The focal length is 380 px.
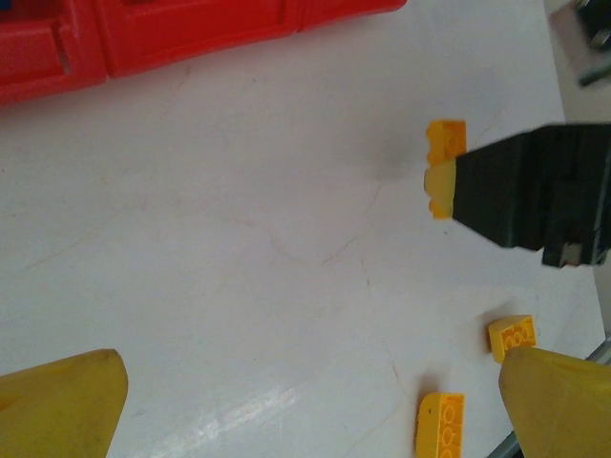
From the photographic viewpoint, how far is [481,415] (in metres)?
0.352

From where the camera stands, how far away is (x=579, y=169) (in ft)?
0.520

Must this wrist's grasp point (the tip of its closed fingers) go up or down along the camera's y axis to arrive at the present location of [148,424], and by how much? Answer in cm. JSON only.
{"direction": "down", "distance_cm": 6.5}

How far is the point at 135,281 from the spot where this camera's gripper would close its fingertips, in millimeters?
134

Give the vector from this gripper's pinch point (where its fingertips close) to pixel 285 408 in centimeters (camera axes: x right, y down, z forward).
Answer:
(-1.4, 7.8, 14.1)

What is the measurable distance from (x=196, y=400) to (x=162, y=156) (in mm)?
135

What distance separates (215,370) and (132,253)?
0.080 meters

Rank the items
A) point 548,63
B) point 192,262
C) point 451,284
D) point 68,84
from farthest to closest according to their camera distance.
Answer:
1. point 548,63
2. point 451,284
3. point 192,262
4. point 68,84

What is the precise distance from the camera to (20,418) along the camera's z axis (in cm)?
6.3

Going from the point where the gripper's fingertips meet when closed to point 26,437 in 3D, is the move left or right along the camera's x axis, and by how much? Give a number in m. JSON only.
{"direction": "left", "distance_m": 0.049}

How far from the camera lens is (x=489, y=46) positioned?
1.423ft

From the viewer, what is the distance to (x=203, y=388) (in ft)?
0.679

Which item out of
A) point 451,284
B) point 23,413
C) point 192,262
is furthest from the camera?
point 451,284

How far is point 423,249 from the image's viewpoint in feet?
1.073

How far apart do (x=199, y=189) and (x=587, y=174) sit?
0.191 meters

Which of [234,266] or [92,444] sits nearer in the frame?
[92,444]

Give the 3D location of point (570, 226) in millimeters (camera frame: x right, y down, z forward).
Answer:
(119, -1, 168)

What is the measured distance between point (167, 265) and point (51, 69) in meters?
0.104

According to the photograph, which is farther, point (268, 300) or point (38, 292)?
point (268, 300)

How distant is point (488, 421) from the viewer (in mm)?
358

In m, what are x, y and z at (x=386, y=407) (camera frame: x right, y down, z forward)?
(0.061, 0.136, 0.284)

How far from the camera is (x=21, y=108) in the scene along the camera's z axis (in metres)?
0.173

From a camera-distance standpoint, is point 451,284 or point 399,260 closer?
point 399,260

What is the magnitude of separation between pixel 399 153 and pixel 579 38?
0.510 feet

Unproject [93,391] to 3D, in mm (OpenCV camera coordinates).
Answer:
(-47, 36, 82)

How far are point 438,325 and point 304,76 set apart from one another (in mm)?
235

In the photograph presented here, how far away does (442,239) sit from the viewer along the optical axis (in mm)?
344
